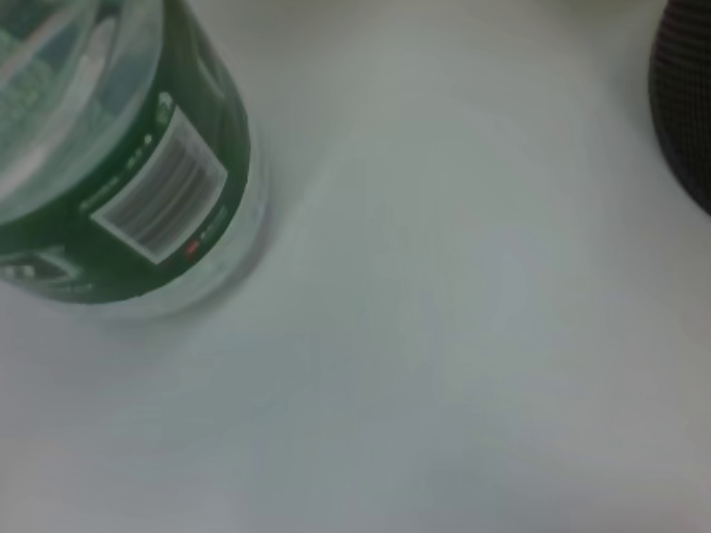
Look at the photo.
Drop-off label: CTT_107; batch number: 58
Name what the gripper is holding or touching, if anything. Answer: Nothing that can be seen
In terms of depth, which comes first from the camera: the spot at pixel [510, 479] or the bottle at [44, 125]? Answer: The bottle at [44, 125]
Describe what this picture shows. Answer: A clear bottle with a green label and a barcode stands on a plain pale surface, with part of a dark, textured object at the right edge.
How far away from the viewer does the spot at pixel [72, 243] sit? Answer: 15.6 cm
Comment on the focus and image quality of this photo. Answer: The image is soft and somewhat blurry, with muted lighting.
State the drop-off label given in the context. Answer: CTT_107
